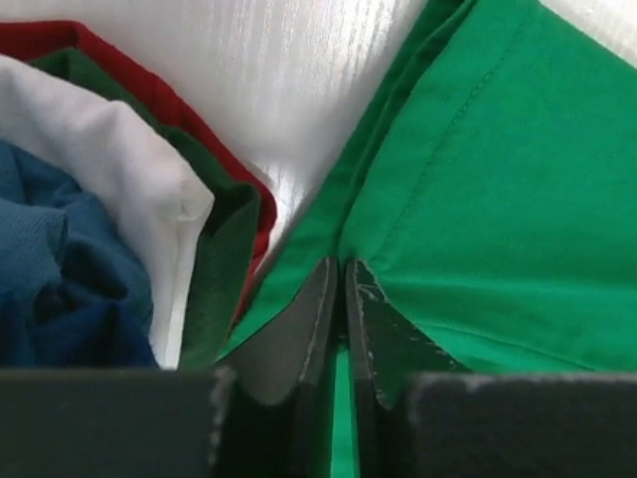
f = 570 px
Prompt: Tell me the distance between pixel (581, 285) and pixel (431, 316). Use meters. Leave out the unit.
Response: 0.058

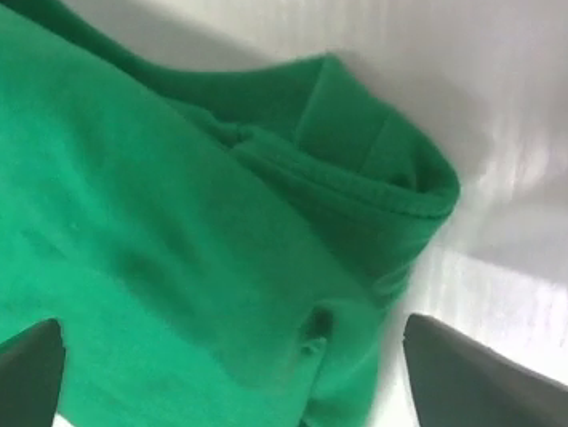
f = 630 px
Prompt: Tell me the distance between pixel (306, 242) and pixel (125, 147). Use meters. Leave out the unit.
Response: 0.051

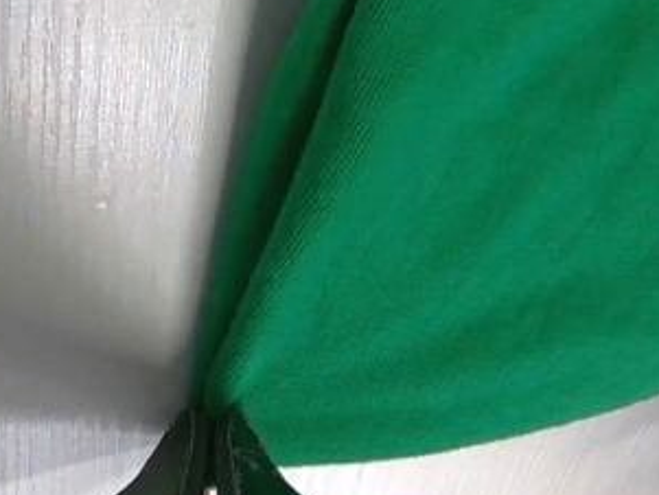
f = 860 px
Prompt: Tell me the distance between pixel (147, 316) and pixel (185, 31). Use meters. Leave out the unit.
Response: 0.043

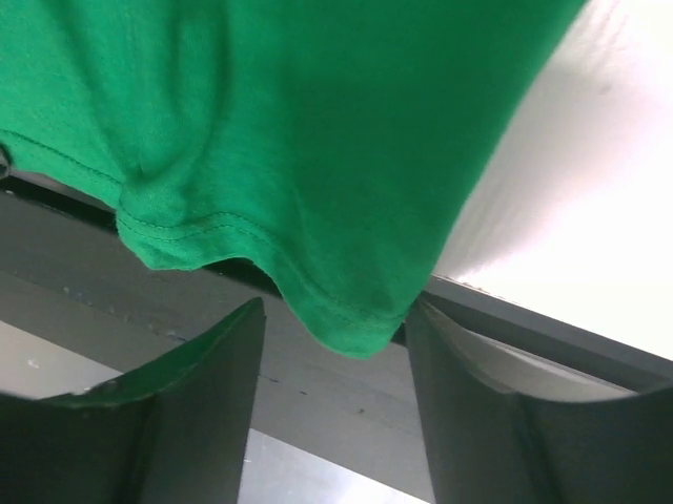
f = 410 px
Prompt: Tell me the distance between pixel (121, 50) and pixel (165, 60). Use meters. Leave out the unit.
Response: 0.018

